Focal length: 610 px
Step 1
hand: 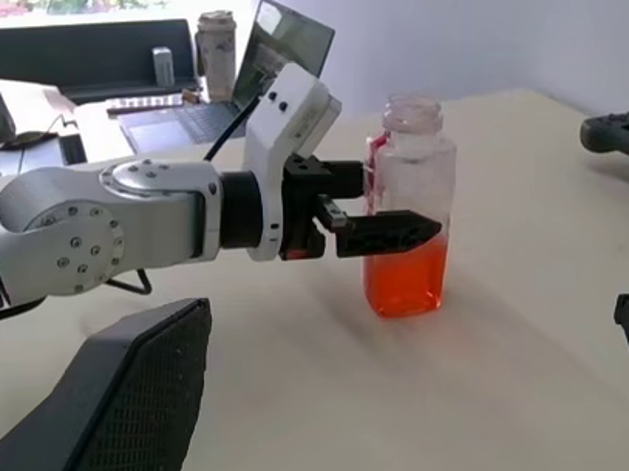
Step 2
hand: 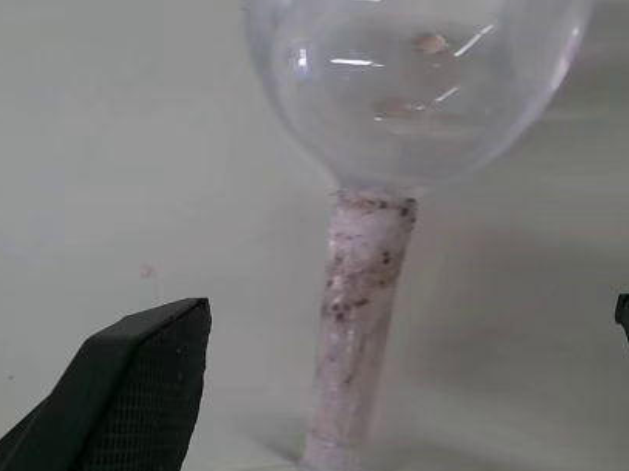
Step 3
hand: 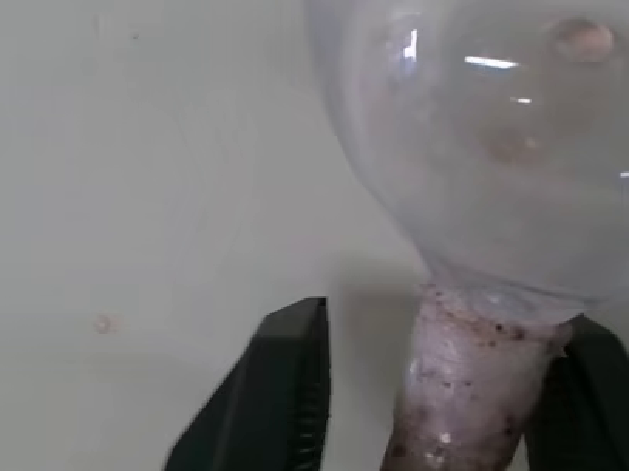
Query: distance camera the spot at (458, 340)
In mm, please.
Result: 70
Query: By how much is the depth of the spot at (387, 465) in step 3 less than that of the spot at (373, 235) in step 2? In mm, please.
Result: 43
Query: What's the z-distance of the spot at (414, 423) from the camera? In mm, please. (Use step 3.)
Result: 74
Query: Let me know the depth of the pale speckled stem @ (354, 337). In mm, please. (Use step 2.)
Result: 128
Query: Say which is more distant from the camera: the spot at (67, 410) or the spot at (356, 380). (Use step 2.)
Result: spot at (356, 380)
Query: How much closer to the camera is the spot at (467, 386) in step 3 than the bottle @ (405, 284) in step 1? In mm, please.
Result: 351
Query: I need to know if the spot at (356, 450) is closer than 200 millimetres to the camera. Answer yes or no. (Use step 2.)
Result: Yes
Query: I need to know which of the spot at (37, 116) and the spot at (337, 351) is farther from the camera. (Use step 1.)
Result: spot at (37, 116)
